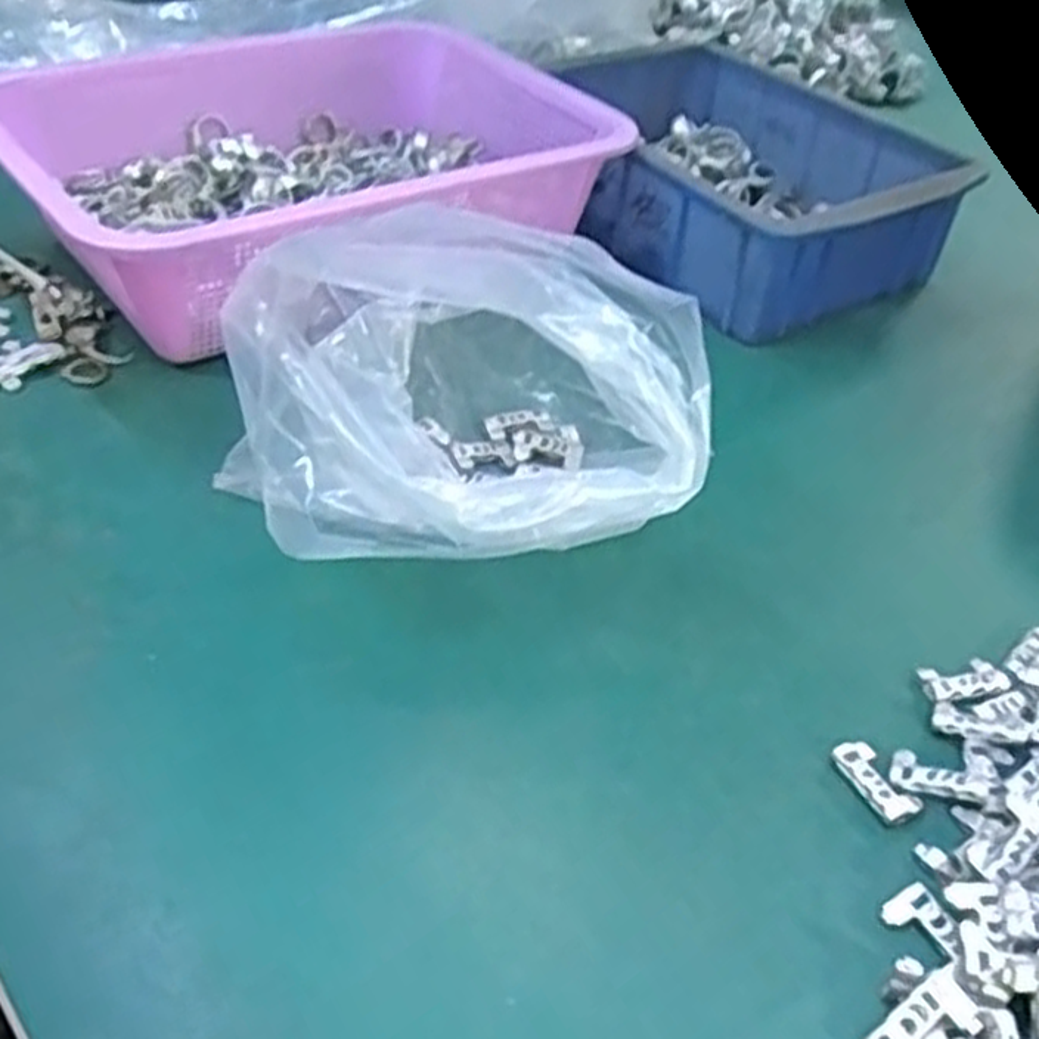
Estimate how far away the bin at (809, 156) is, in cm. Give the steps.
Opposite edges: (553, 72), (943, 250)
True size: about 25.8 cm
Apparent size = sqrt((943 - 553)^2 + (250 - 72)^2) = 429 px
Focal length: about 1070 px
Depth = focal length * true size / apparent size = 1070 * 25.8 / 429 = 64.3 cm
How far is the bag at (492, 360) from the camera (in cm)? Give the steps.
Opposite edges: (233, 382), (710, 382)
True size: about 18.5 cm
Apparent size = 710 - 233 = 477 px
Depth = focal length * true size / apparent size = 1070 * 18.5 / 477 = 41.5 cm
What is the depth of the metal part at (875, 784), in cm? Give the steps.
Opposite edges: (839, 744), (909, 819)
True size: about 3.4 cm
Apparent size = sqrt((909 - 839)^2 + (819 - 744)^2) = 103 px
Depth = focal length * true size / apparent size = 1070 * 3.4 / 103 = 35.3 cm
